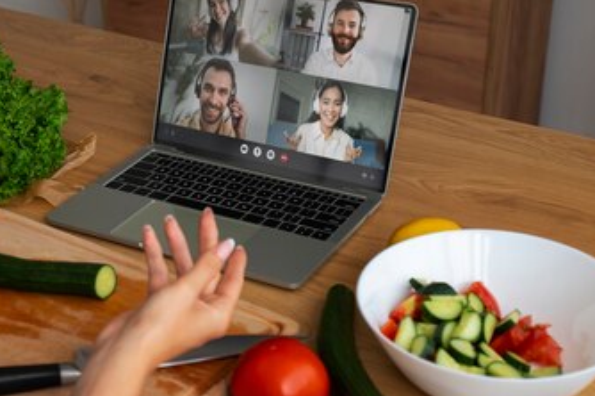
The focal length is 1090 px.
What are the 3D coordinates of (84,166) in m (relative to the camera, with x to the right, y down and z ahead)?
(-0.32, -0.05, 1.63)

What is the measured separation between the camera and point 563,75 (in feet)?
11.8

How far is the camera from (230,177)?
1566 mm

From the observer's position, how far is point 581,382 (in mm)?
1079

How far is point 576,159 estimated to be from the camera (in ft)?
5.39

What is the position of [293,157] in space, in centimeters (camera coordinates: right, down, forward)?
(-1, -6, 155)

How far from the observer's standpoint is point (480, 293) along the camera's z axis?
1.23 metres

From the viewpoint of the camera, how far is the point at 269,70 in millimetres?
1530

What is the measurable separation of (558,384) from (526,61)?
244 centimetres

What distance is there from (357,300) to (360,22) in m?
0.45

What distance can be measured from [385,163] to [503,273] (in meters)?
0.28

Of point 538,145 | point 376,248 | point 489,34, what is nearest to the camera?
point 376,248

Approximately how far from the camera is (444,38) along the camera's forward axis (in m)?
3.24

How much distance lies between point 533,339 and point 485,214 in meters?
0.35

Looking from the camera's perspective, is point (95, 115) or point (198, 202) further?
point (95, 115)

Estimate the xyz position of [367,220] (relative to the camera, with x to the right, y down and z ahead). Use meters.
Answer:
(0.09, 0.03, 1.48)

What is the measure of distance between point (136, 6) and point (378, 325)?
2784mm

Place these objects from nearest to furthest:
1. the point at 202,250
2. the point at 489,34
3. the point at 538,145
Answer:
the point at 202,250 → the point at 538,145 → the point at 489,34

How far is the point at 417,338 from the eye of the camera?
1147mm

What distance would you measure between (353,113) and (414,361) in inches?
19.7

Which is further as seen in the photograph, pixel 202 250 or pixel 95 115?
pixel 95 115

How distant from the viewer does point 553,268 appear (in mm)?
1262

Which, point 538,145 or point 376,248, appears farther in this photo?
point 538,145
